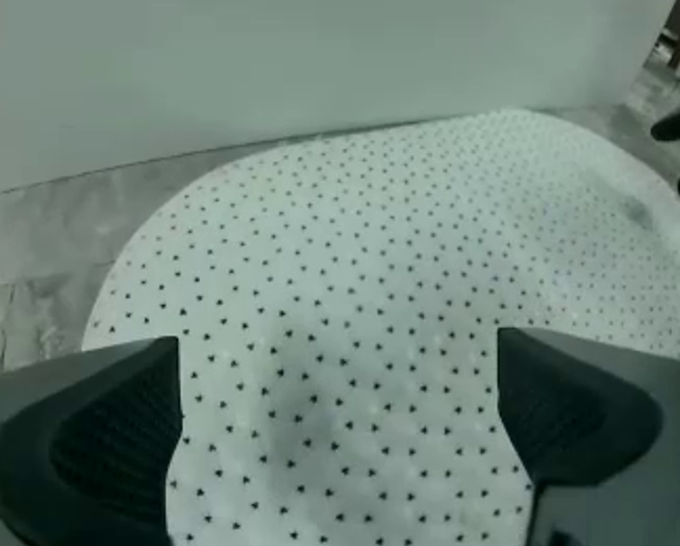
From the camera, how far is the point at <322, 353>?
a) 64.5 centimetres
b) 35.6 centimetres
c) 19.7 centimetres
c) 19.7 centimetres
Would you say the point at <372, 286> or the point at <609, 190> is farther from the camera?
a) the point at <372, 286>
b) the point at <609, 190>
b) the point at <609, 190>
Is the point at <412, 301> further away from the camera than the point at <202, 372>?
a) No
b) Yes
b) Yes
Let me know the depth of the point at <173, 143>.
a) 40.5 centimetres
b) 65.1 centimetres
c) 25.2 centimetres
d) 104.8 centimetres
c) 25.2 centimetres
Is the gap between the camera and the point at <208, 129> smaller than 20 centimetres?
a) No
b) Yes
a) No
